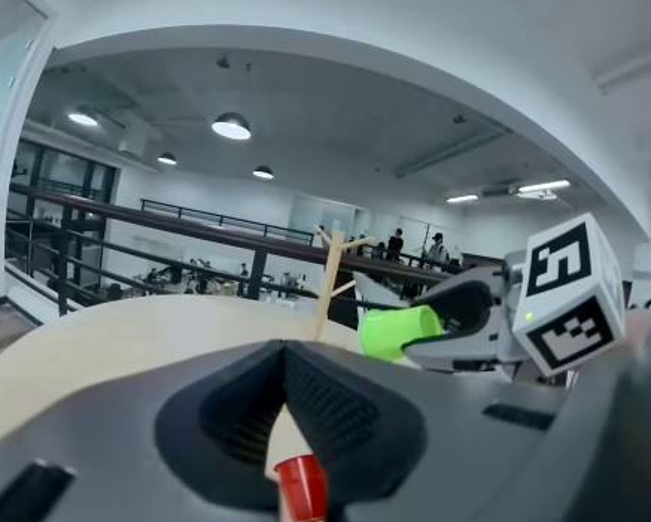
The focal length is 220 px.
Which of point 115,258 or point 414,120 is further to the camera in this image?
point 115,258

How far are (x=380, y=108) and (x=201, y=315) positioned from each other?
4105 millimetres

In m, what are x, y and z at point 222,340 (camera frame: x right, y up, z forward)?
(-0.252, -0.209, 0.524)

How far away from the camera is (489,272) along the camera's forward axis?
8.75 inches

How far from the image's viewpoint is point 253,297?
1078 mm

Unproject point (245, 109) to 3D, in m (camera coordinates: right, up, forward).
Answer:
(-1.520, 3.005, 3.648)

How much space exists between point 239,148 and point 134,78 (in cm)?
322.8

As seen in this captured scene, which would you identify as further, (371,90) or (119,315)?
(371,90)

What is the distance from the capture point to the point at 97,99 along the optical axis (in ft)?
7.262

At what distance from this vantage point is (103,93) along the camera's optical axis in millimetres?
2266

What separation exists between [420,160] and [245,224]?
5.017 m

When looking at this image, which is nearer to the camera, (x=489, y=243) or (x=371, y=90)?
(x=371, y=90)

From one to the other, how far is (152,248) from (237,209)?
2.948 m

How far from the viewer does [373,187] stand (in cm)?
627.5

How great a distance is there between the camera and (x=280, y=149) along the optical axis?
5.516 meters

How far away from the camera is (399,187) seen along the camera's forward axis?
641.4 centimetres

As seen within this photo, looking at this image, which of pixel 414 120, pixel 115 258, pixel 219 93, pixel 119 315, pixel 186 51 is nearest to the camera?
pixel 119 315

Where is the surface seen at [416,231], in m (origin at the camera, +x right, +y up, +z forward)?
(2.839, 0.852, 6.891)

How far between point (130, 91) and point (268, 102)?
9.417 ft

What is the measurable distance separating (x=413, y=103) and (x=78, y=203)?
4288 millimetres

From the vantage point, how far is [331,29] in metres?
0.831

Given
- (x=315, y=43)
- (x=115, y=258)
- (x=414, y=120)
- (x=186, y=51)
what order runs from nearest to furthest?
(x=315, y=43)
(x=186, y=51)
(x=414, y=120)
(x=115, y=258)

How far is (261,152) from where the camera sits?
546.0 centimetres
